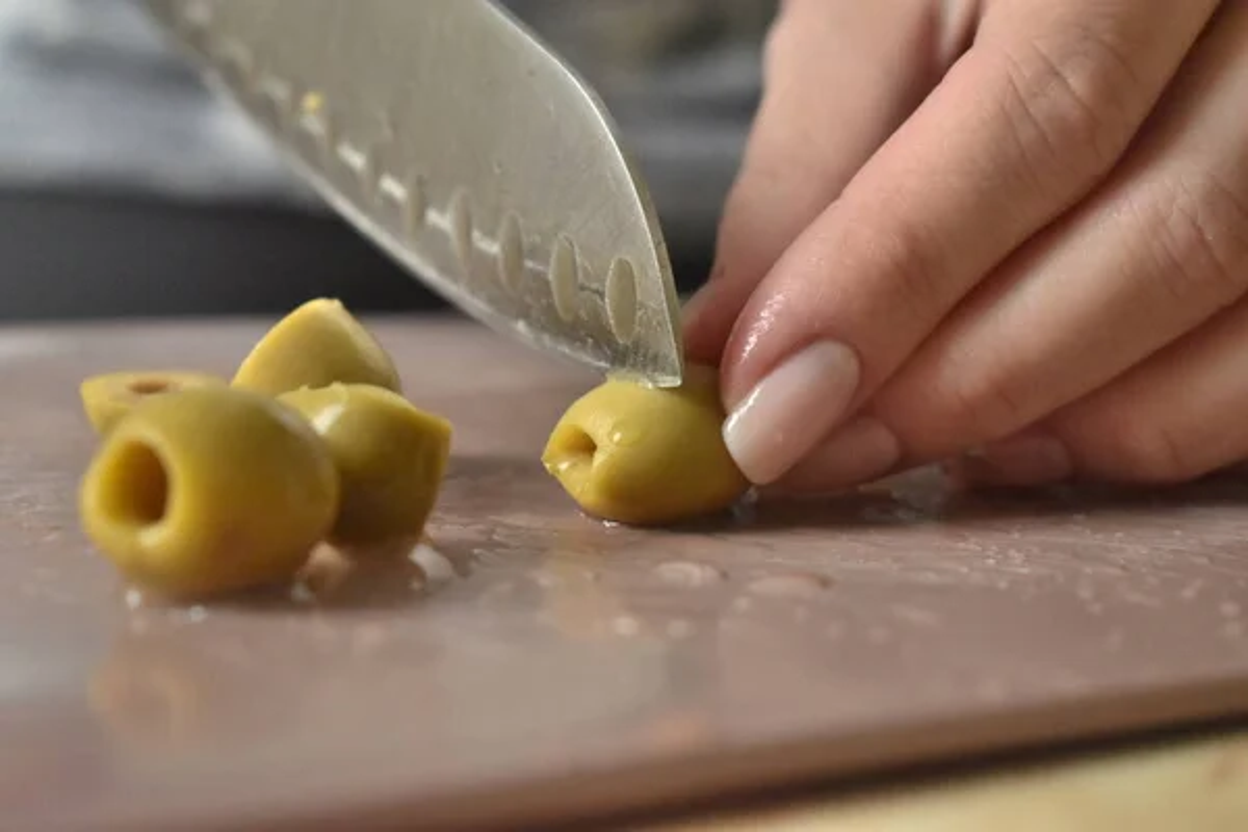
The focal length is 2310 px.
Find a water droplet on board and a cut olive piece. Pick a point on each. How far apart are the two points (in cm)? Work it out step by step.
Water droplet on board: at (791, 585), depth: about 18.6 cm
Cut olive piece: at (209, 491), depth: about 18.0 cm
Difference in the image plane: about 4.6 cm
Depth difference = 18.6 - 18.0 = 0.6 cm
Straight-line distance = sqrt(difference in the image plane^2 + depth difference^2) = sqrt(4.6^2 + 0.6^2) = 4.6 cm
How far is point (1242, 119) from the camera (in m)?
0.216
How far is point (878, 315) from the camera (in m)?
0.212
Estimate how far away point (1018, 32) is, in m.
0.216
